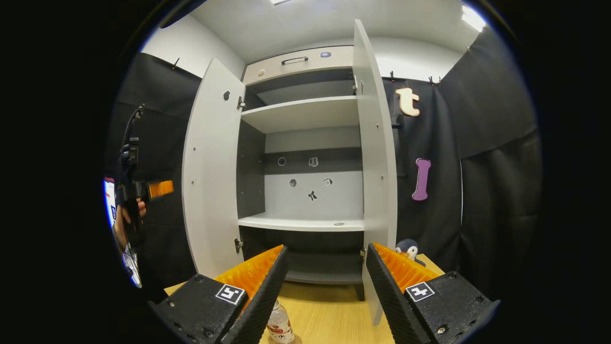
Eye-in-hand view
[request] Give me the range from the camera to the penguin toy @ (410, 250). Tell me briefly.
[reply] Looks like 0.476 meters.
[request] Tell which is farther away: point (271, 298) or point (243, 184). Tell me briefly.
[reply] Probably point (243, 184).
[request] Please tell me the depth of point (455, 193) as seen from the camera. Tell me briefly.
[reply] Its depth is about 0.838 meters.
